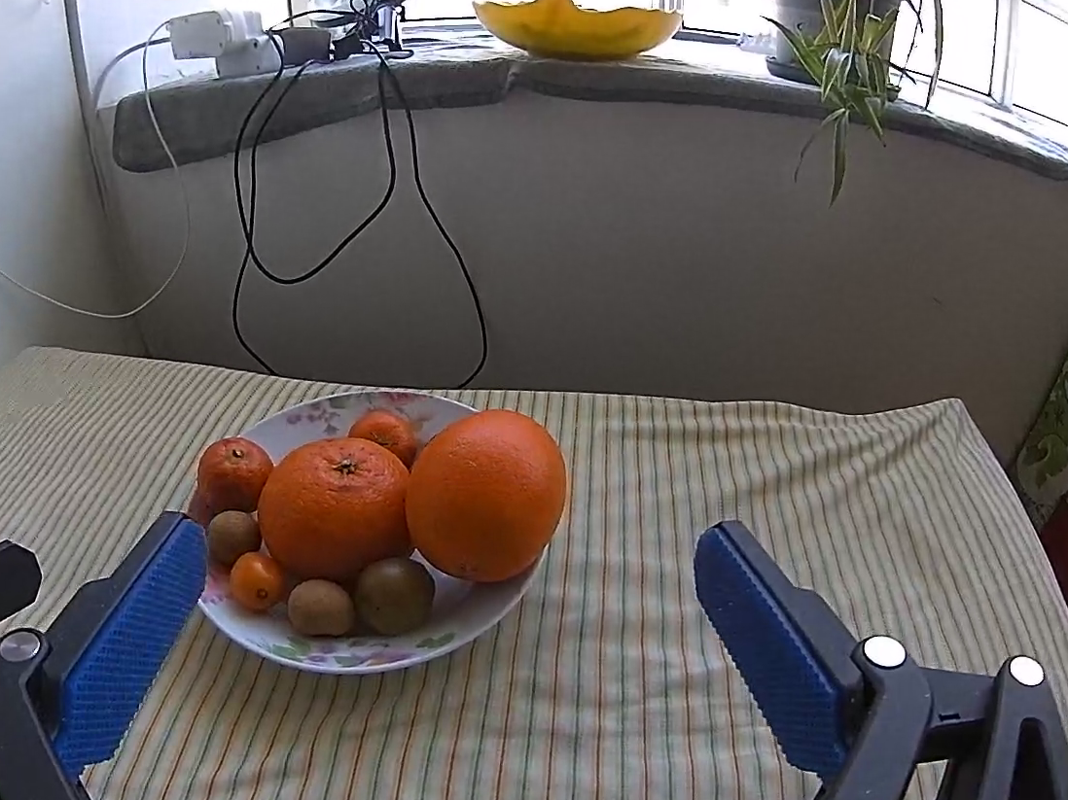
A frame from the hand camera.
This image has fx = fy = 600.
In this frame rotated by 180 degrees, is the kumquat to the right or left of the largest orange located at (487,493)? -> right
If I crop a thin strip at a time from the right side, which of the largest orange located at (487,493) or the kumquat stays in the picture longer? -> the kumquat
